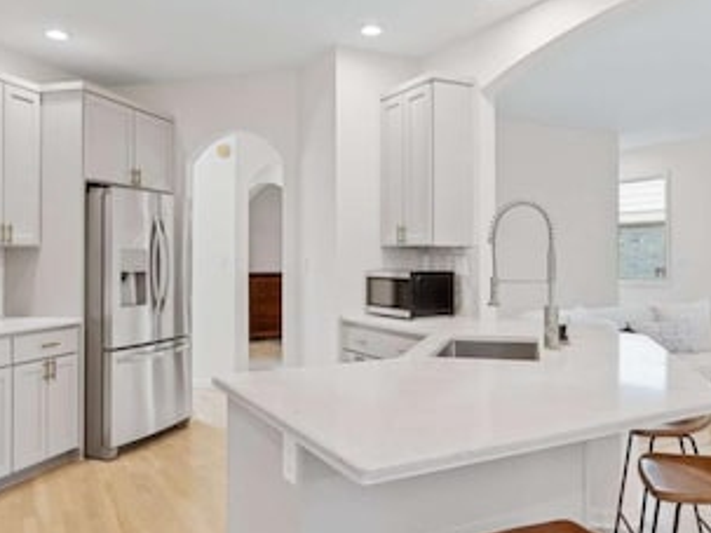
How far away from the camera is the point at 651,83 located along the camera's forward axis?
5367 mm

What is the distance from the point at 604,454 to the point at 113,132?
11.7 ft

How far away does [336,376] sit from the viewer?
6.60 feet

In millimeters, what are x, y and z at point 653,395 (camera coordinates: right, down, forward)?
(782, 336, 1691)

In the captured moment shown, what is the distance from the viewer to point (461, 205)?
13.6 ft

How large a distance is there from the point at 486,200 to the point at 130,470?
281 centimetres

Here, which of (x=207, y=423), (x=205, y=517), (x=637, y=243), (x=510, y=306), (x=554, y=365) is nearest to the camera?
(x=554, y=365)

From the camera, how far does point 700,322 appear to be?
228 inches

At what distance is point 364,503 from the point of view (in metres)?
1.60

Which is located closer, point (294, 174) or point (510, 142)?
point (294, 174)

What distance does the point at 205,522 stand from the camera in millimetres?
3213

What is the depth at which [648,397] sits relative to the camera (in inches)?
65.6

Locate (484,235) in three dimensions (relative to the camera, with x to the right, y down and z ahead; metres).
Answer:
(0.86, -0.21, 4.27)

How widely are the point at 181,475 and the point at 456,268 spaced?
2193 mm

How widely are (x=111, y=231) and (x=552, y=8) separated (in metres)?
3.00

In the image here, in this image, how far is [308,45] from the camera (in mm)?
4329

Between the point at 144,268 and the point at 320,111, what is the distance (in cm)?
164

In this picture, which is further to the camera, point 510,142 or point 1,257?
point 510,142

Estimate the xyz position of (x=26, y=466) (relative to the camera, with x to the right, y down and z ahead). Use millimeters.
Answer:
(-1888, 1143, 3763)

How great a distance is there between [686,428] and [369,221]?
2412 millimetres

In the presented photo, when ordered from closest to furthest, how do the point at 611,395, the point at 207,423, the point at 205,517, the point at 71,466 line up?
the point at 611,395, the point at 205,517, the point at 71,466, the point at 207,423

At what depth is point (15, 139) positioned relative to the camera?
402cm

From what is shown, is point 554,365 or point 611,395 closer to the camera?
point 611,395
